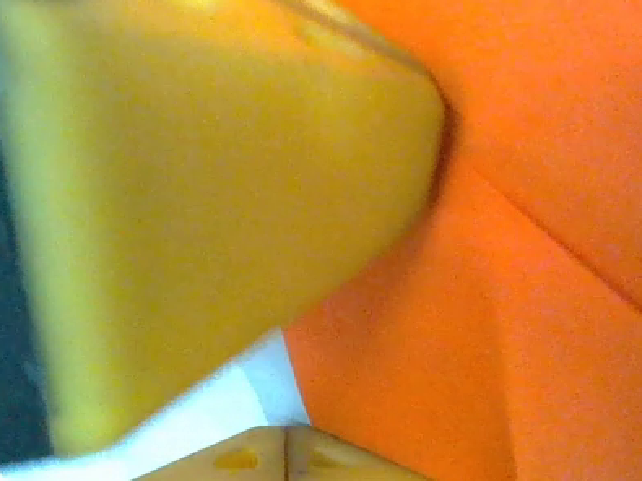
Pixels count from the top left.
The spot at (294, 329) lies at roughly 0.088 m from the camera.
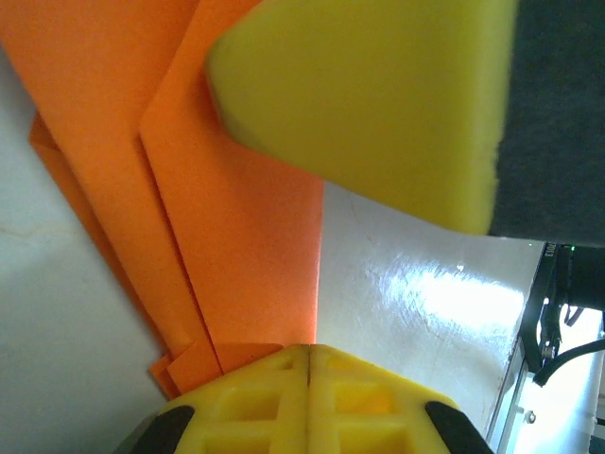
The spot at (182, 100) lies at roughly 0.062 m from the camera.
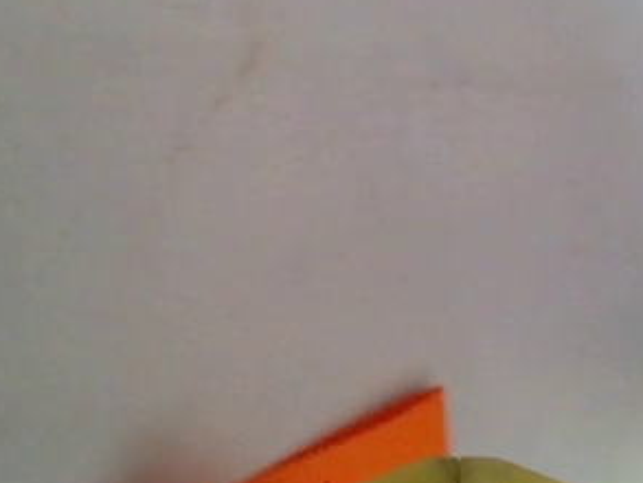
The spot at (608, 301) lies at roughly 0.229 m from the camera.
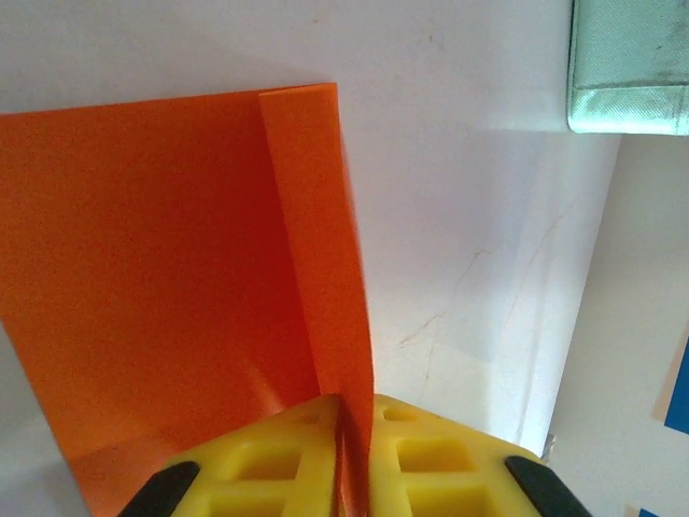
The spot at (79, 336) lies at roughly 0.086 m from the camera.
